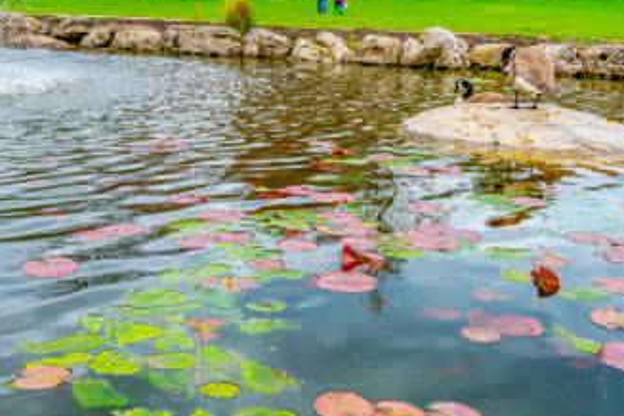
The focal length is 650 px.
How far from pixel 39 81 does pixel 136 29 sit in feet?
21.8

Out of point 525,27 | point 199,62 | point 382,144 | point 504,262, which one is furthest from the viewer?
point 525,27

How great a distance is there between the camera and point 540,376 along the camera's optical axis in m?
2.36

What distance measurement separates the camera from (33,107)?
730cm

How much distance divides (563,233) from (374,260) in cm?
128

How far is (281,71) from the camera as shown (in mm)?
12164

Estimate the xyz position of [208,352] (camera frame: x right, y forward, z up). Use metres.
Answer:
(-0.37, 2.38, -0.51)

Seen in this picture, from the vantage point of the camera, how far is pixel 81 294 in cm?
279

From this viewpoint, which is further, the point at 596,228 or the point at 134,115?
the point at 134,115

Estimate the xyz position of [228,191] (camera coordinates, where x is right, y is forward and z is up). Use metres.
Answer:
(-0.58, 4.49, 0.12)

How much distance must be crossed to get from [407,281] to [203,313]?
3.22ft

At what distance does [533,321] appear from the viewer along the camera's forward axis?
274cm

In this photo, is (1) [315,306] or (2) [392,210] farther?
(2) [392,210]

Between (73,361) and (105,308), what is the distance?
43cm

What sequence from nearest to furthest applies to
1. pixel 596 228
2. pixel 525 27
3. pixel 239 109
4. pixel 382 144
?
1. pixel 596 228
2. pixel 382 144
3. pixel 239 109
4. pixel 525 27

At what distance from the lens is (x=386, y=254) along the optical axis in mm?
3406

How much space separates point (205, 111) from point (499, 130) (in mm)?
3330

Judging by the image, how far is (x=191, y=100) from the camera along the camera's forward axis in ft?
27.6

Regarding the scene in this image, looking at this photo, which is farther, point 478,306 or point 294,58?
point 294,58

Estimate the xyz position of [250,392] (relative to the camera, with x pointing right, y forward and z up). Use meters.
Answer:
(-0.20, 2.16, -0.59)

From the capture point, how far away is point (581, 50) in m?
13.9

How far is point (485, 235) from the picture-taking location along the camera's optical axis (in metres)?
3.78

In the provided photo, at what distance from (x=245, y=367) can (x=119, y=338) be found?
0.51m
